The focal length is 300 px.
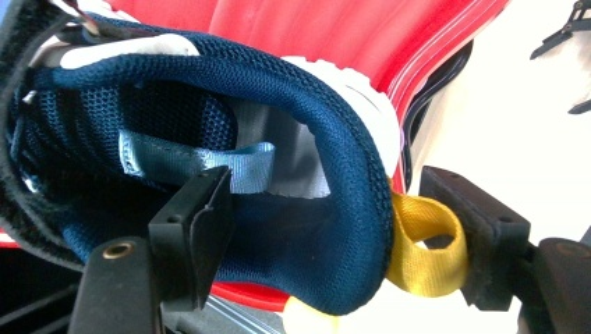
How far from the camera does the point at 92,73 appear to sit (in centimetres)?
8.4

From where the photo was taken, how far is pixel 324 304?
86 mm

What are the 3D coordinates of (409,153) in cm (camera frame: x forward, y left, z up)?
(35.7, -13.4, 1.6)

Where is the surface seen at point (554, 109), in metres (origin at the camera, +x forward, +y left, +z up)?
(0.387, -0.333, 0.075)

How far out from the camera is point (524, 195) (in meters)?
0.410

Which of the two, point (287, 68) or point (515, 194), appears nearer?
point (287, 68)

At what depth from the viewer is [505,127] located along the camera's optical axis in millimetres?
408

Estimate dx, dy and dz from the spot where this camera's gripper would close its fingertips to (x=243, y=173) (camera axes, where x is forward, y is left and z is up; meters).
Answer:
(0.005, 0.030, 0.005)

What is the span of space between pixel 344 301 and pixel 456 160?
16.34 inches

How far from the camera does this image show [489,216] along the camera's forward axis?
69mm

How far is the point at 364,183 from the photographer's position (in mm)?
83

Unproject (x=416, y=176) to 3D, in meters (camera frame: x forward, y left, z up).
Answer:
(0.457, -0.182, -0.013)

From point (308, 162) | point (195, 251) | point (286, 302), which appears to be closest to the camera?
point (195, 251)

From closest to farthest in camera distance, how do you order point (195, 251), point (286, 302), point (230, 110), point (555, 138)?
point (195, 251)
point (230, 110)
point (286, 302)
point (555, 138)

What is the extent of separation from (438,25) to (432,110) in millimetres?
308

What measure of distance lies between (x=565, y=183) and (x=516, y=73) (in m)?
0.157

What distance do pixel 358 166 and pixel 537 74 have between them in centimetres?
44.1

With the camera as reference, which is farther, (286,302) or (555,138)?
(555,138)

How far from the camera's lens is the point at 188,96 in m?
0.110

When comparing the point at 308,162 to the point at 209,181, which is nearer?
the point at 209,181

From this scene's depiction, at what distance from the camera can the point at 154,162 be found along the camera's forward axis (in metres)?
0.115

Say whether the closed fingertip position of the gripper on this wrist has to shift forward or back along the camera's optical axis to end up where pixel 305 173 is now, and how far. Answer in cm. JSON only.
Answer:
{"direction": "forward", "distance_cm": 3.2}

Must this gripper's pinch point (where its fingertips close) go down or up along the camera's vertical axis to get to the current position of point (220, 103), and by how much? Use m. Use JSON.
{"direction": "up", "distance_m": 0.031}

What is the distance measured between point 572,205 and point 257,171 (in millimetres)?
467

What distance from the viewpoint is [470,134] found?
16.68 inches

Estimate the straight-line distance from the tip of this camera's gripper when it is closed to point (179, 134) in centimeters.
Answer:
5.7

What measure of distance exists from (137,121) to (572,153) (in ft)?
1.630
